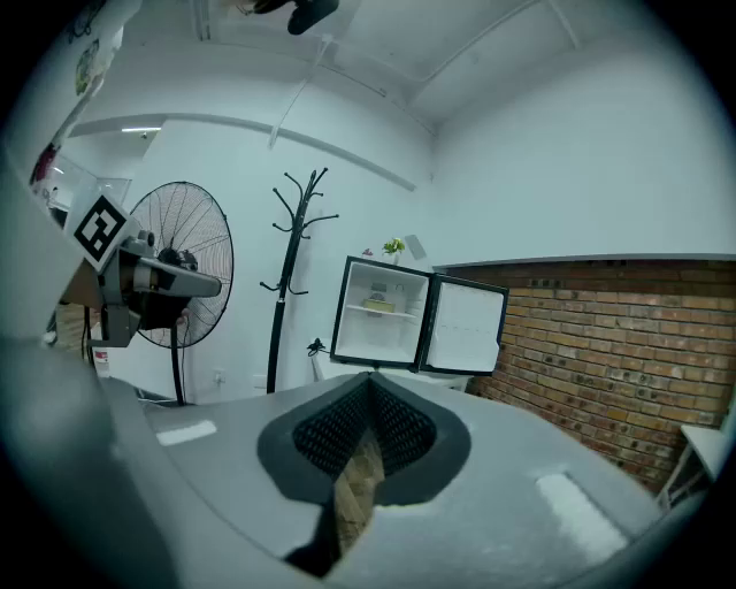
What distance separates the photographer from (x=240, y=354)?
925mm

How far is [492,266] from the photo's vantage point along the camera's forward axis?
1.030m

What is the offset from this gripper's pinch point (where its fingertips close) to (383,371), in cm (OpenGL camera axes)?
(7.6, -31.6, -63.0)

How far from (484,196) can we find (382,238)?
32.16 inches

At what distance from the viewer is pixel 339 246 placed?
1189mm

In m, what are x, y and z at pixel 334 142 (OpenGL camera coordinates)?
(-0.258, 1.115, -1.067)

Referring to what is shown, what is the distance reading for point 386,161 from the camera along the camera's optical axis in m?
1.267

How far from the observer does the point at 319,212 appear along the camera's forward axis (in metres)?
1.115

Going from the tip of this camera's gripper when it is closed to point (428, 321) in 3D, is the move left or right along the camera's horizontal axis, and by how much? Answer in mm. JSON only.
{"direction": "right", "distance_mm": 277}

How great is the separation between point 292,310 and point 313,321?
0.159 meters

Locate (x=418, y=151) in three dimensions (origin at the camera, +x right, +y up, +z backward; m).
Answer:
(0.492, 1.362, -1.410)

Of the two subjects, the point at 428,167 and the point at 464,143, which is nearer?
the point at 464,143

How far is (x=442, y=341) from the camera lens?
72.3 centimetres

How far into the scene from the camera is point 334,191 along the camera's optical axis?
45.33 inches

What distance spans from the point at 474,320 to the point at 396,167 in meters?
1.355

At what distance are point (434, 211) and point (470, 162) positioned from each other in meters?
0.522

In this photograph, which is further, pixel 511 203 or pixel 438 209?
pixel 438 209

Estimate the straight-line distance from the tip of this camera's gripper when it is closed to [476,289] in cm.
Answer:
82.1

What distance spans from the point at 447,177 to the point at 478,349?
1429mm

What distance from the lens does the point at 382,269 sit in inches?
30.30

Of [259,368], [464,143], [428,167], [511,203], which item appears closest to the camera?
[511,203]

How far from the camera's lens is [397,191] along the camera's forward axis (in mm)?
1375

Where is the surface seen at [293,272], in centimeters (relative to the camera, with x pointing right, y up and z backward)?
(-48.2, 11.2, -106.9)

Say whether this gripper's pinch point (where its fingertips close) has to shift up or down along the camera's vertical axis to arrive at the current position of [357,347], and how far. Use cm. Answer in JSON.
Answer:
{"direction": "down", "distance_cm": 24.7}

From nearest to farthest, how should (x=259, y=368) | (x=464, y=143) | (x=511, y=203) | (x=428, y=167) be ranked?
(x=511, y=203) → (x=259, y=368) → (x=464, y=143) → (x=428, y=167)

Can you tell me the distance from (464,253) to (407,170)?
90.9cm

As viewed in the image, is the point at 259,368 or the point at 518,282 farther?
the point at 259,368
